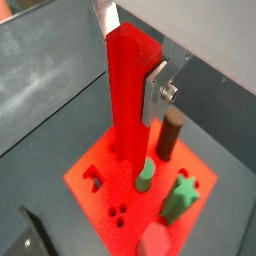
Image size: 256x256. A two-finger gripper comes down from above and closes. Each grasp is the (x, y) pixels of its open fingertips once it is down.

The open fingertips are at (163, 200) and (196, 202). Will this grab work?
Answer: Yes

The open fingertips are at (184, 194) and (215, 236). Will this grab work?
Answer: No

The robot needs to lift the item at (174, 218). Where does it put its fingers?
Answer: [[165, 180], [194, 218]]

